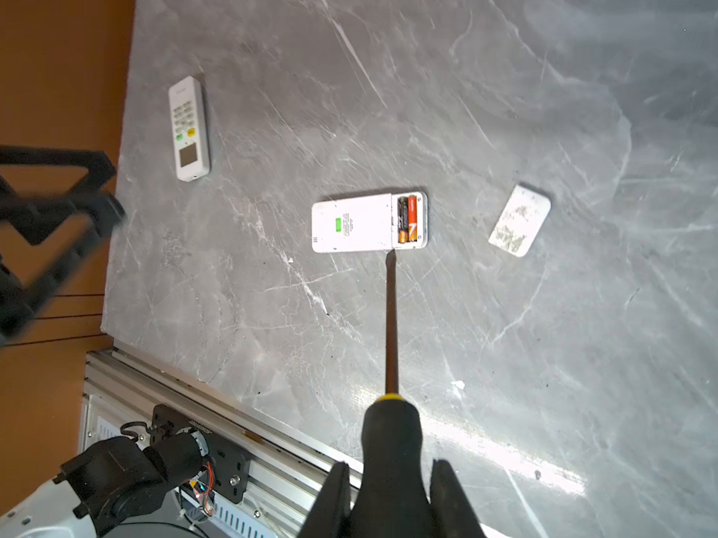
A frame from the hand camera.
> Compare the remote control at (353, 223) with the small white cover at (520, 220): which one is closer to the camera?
The small white cover.
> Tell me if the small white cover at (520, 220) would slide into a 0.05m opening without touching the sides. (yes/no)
Yes.
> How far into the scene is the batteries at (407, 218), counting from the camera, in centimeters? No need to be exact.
35cm.
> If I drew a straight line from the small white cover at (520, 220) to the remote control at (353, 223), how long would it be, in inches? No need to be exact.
7in.
